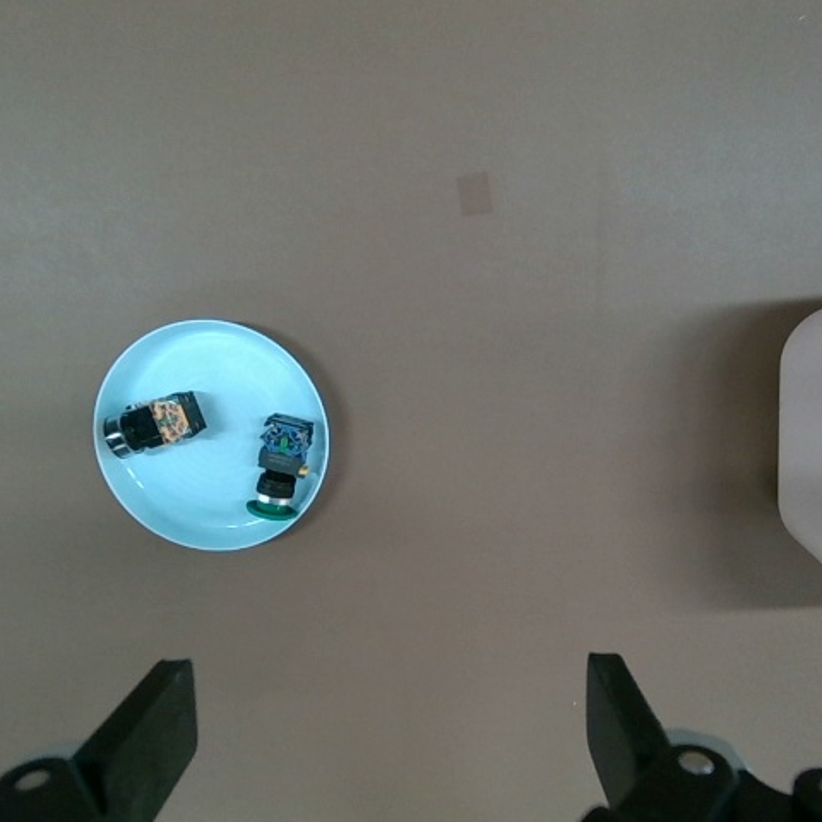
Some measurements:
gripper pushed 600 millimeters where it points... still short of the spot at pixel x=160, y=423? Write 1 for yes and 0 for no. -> 0
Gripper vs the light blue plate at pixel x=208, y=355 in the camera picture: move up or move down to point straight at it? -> Up.
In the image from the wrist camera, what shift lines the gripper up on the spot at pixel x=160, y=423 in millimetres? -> Left: 201 millimeters and up: 28 millimeters.
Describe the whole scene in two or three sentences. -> A round, light blue plate sits on a plain greyish-brown surface, with two small, dark electrical-looking parts on it. A pale object with rounded corners is partly visible at the right edge. Black gripper fingers reach in from the two bottom corners.
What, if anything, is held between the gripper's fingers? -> Nothing
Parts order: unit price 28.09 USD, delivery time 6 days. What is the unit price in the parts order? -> The unit price is 28.09 USD.
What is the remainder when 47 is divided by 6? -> Five
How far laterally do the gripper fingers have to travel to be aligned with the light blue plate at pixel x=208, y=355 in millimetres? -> Left: 170 millimeters.
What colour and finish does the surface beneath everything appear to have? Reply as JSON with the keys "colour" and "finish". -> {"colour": "greyish brown", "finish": "mostly plain and smooth"}
